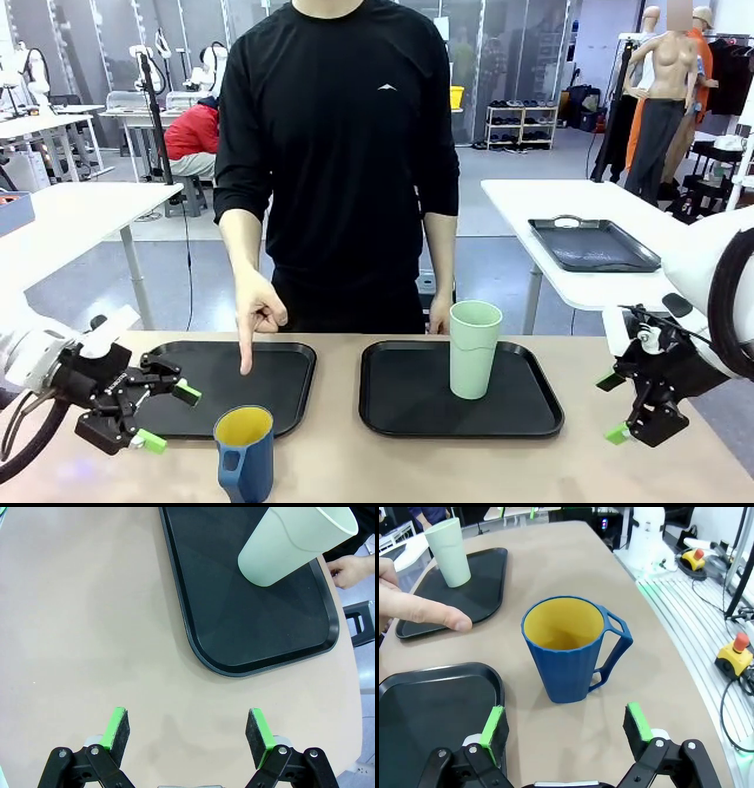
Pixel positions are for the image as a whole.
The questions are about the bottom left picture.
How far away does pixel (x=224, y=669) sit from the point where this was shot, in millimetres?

Pixel (x=224, y=669) sits about 247mm away.

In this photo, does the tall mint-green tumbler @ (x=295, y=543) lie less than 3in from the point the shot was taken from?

no

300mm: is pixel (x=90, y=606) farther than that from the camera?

no

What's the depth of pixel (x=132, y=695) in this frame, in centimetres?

The depth is 23.3cm.

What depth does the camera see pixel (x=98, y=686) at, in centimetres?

Close to 22.6cm.

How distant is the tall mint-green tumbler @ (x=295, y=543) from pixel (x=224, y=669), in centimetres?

Looks like 16.2cm.

